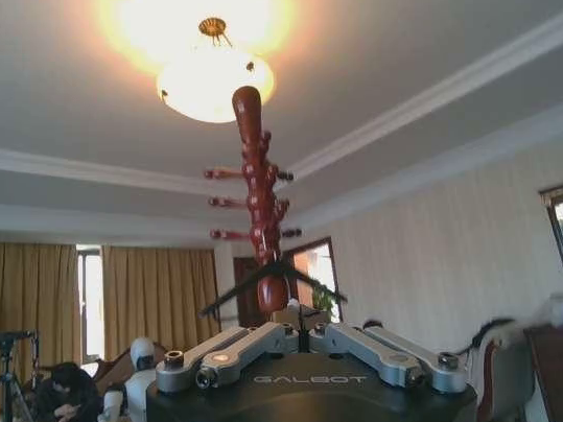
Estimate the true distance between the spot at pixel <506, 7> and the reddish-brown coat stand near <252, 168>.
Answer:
about 2.01 m
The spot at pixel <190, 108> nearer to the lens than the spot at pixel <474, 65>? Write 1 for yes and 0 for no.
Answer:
1
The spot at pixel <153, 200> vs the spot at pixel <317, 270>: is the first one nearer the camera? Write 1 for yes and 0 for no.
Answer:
1
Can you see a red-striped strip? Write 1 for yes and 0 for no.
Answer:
0
